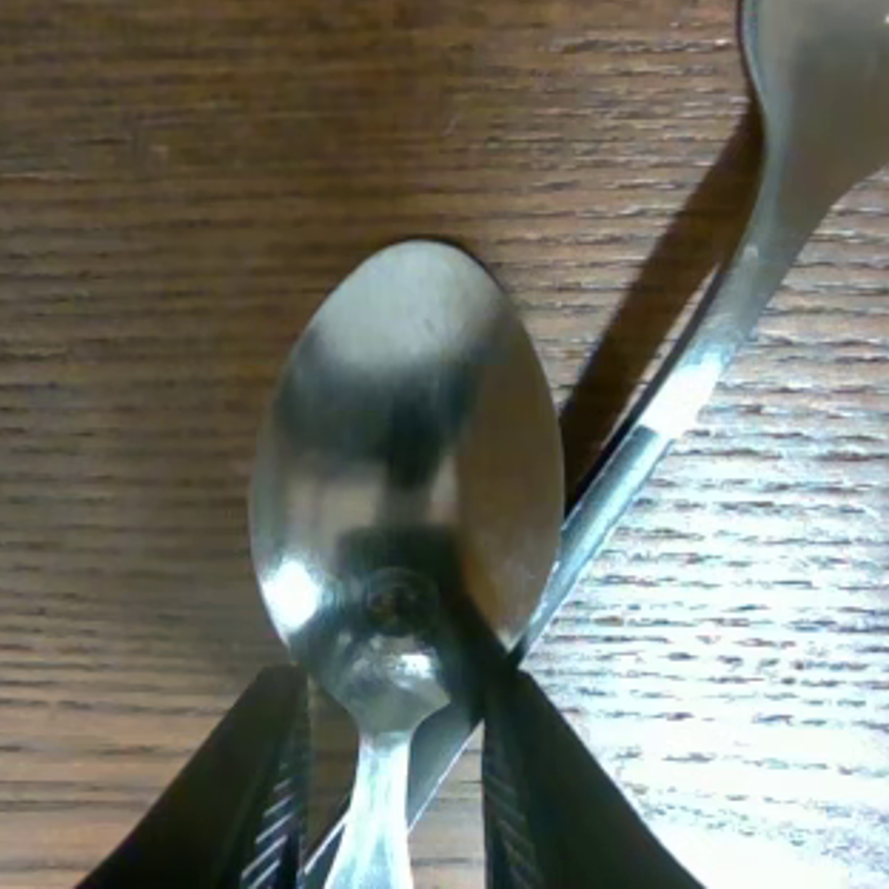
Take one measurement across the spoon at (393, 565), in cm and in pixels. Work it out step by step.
Actual span: about 2.9 cm
Edges: (255, 565), (551, 565)
Span in the image = 551 - 255 = 296 px
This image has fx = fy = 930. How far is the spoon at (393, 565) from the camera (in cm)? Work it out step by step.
Distance from the camera = focal length * actual span / span in the image = 930 * 2.9 / 296 = 9.1 cm
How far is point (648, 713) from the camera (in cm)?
10.3
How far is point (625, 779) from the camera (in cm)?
10.7
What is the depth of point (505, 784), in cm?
7.6
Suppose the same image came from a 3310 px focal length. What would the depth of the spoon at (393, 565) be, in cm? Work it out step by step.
Distance from the camera = focal length * actual span / span in the image = 3310 * 2.9 / 296 = 32.4 cm
